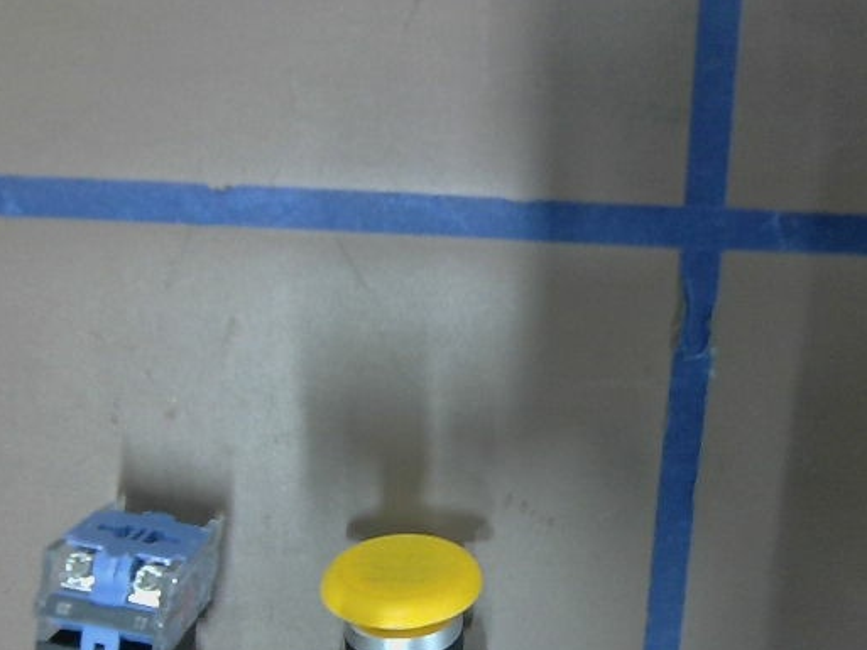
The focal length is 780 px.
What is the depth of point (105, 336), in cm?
19.9
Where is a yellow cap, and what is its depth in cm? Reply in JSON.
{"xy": [398, 579], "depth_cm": 18.8}
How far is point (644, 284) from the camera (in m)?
0.20
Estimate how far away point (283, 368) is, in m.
0.20
